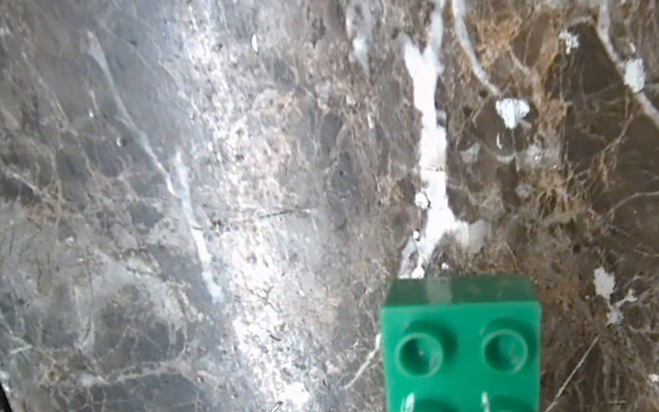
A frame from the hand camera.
Q: Is the green four-stud brick @ (x=461, y=386) less than 17 cm away from where the picture was taken?
A: Yes
Q: How far apart, point to point, are the green four-stud brick @ (x=461, y=386) and the surface at (x=271, y=19) in centimetres? Just the number.
A: 12.2
Q: Say which is more distant from the camera: the surface at (x=35, y=406) or the surface at (x=271, y=19).
A: surface at (x=35, y=406)
Q: Estimate depth: the surface at (x=185, y=90). Give it in centimetres. Just the number.
A: 18.4
Q: Depth estimate for the surface at (x=491, y=371), please. Give it in centimetres. Just the number.
A: 8.9
Q: Could you check if the surface at (x=264, y=29) is closer to the camera than 8 cm?
A: No
Q: How far would I have to move to get from the surface at (x=491, y=371) to the surface at (x=35, y=406) in a straight line in centimetres? Just the number.
A: 18.6
Q: The surface at (x=654, y=64) is how far from the camera in centimetres? Just the number.
A: 15.0
